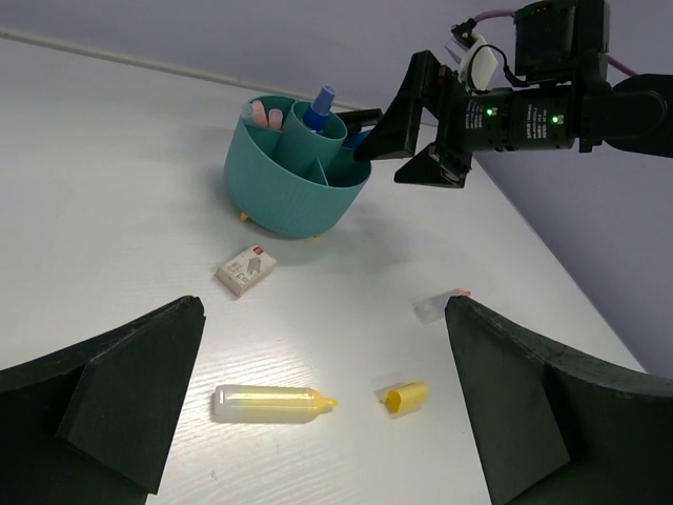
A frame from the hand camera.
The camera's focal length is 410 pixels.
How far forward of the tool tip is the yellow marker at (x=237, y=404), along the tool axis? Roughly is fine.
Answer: 1 in along the approach axis.
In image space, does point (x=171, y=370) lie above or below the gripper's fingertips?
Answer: Point (x=171, y=370) appears below the gripper's fingertips in the photo.
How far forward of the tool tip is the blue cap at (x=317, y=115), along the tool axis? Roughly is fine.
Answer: 11 in along the approach axis.
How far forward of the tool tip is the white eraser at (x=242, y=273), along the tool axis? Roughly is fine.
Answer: 6 in along the approach axis.
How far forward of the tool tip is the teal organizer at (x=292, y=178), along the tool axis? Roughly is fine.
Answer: 9 in along the approach axis.
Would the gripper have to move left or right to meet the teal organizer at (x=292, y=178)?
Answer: Left, as far as I can tell.
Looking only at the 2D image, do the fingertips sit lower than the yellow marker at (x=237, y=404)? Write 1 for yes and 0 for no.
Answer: 0.
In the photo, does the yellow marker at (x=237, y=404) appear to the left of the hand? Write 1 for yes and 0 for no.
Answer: 1
